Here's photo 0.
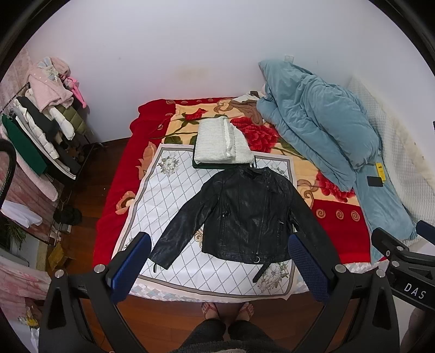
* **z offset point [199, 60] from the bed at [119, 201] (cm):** 25.8
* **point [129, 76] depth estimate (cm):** 110.4
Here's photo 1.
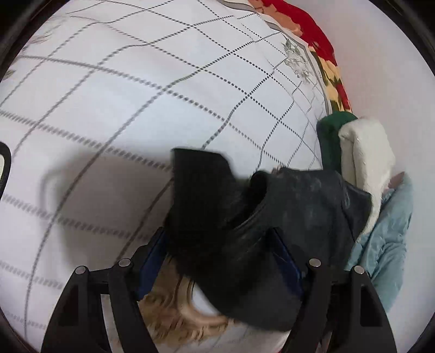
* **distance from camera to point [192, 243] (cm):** 10.5
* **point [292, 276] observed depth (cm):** 7.1
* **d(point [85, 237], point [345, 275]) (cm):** 16.0
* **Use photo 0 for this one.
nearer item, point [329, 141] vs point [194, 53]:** point [329, 141]
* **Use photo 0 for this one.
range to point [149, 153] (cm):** 101.6
